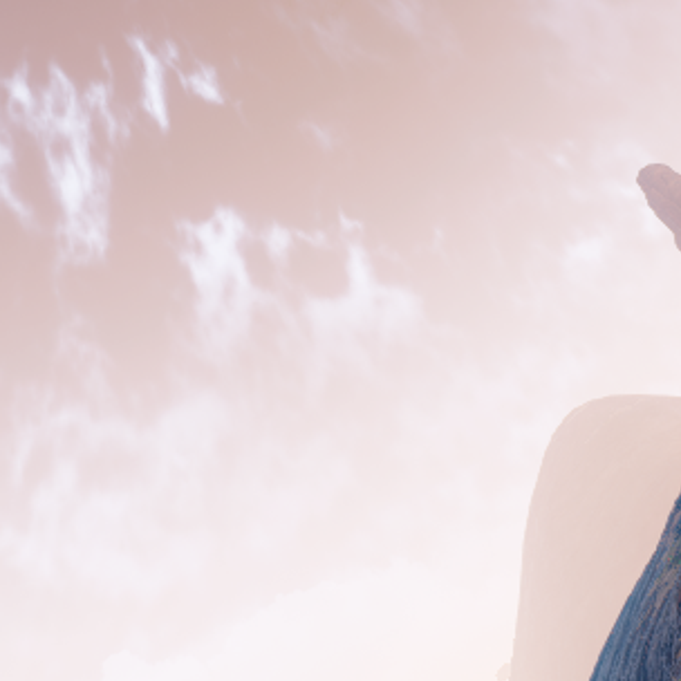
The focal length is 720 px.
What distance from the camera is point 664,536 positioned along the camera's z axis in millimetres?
56989

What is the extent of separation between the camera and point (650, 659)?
119 feet

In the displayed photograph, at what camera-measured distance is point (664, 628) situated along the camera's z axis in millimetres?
35449

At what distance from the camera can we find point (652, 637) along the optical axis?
123ft

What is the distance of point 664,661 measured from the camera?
1292 inches
